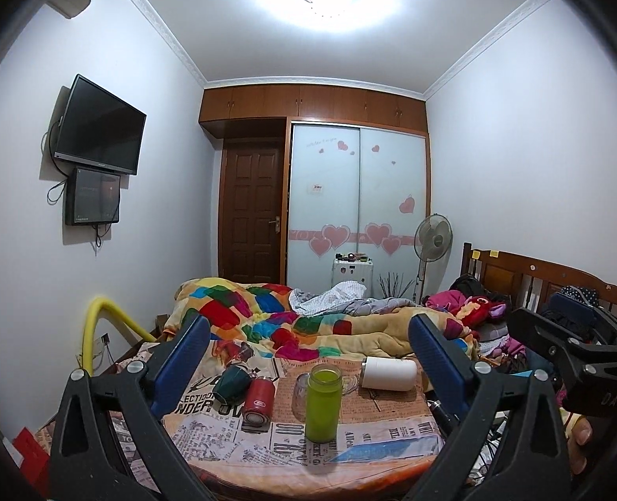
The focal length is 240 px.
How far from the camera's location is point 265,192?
294.2cm

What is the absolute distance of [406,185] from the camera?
232.5cm

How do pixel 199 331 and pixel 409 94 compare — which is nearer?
pixel 199 331

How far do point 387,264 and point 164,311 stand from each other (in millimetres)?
2203

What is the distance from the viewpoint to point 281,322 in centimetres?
106.1

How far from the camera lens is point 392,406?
1.497ft

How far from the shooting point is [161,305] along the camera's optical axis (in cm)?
176.5

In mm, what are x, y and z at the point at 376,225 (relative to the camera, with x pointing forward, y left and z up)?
(2382, -687, 249)

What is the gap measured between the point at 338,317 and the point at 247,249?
219.5 cm

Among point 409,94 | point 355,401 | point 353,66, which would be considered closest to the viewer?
point 355,401

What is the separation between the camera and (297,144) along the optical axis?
228.9 centimetres

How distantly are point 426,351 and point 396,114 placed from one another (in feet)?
8.99

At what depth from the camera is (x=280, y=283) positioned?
2.42 m

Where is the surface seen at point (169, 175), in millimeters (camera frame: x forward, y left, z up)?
(1797, 1223, 654)

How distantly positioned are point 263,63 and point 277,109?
547 mm

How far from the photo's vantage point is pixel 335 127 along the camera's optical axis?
88.92 inches

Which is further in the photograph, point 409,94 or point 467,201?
point 409,94

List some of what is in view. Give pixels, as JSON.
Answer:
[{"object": "glass mug", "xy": [302, 391]}]
